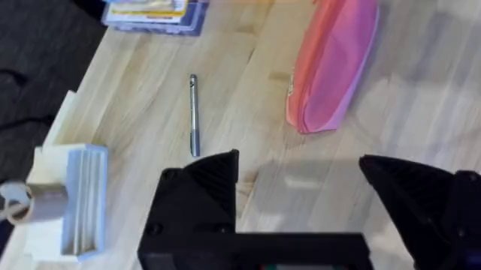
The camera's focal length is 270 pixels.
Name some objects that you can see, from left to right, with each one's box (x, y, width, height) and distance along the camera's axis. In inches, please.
- silver pen: [189, 74, 11, 83]; 17.7 in
- pink pencil case: [286, 0, 93, 134]; 13.3 in

